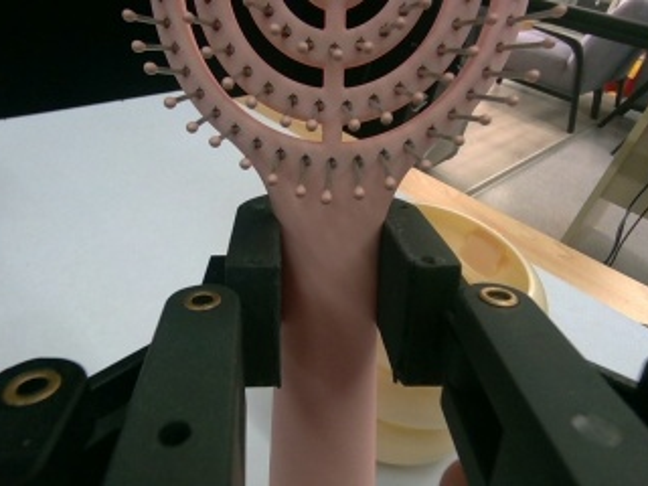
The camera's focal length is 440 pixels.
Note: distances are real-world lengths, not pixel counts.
The segment joining point [640, 100] and point [644, 61] has a length of 0.31 m.
Point [644, 61] lies at roughly 3.10 m from the camera.
Point [640, 100] appears at a camera distance of 3.01 m.
Point [322, 158] is at a depth of 0.08 m.
Depth comparison of point [600, 207] and point [375, 329]: the farther is point [600, 207].
